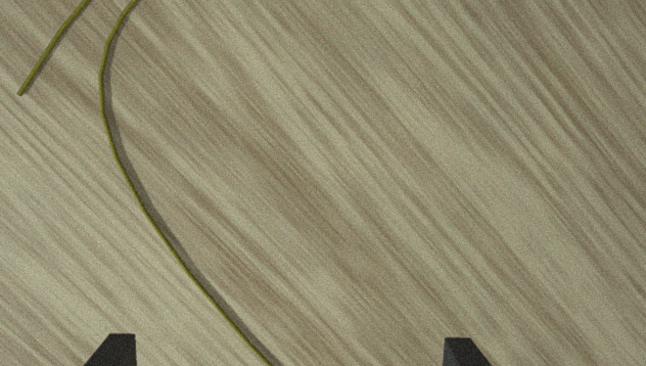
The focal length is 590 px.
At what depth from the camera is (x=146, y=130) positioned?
360 mm

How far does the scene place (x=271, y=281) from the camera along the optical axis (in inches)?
15.20

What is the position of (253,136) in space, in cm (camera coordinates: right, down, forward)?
(-4.3, -2.9, 36.6)

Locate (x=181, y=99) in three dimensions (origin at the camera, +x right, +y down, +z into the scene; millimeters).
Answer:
(-87, -51, 358)

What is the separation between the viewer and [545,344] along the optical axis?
1.348 feet

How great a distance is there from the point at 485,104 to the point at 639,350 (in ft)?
0.68

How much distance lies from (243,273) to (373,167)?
10.9 centimetres

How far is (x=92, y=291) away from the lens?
0.38 metres

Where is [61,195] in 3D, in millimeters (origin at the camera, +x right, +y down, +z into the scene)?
(-165, 8, 363)

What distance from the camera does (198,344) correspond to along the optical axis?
391 mm

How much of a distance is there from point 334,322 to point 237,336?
0.07 m

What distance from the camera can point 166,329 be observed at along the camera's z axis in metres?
0.39

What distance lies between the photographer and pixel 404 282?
0.39 meters

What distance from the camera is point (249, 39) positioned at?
0.35 meters

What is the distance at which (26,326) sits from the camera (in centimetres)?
37.9
